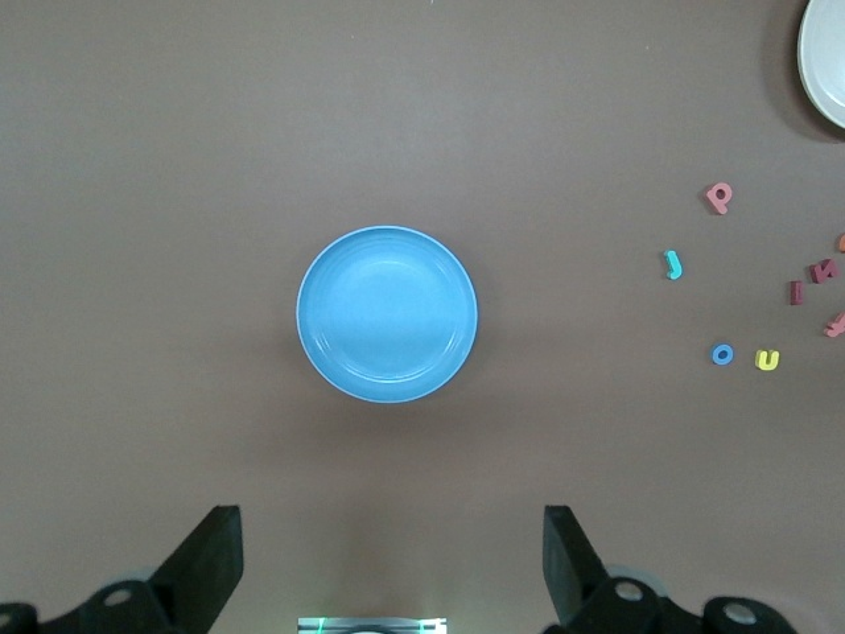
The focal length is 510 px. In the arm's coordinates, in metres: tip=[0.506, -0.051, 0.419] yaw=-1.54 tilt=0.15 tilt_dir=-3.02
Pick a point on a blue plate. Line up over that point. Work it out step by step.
Blue plate: at (387, 316)
Spot straight below the gripper: (411, 289)
Gap right in the picture: about -0.028 m
Gap up in the picture: about -0.029 m
Picture right, in the arm's axes = (cos(yaw), sin(yaw)) = (cos(-1.54), sin(-1.54)) = (0.031, -1.000)
Picture up, in the arm's axes = (-sin(yaw), cos(yaw)) = (1.000, 0.031)
Move = gap right * picture right + gap up * picture up = -0.028 * (0.031, -1.000) + (-0.029) * (1.000, 0.031) = (-0.030, 0.027) m
New position = tip + move = (0.506, -0.051) + (-0.030, 0.027) = (0.476, -0.024) m
Distance to move = sqrt((-0.030)^2 + 0.027^2) = 0.040 m
Lined up before moving (within 0.02 m)? 0.040 >= 0.02, so no
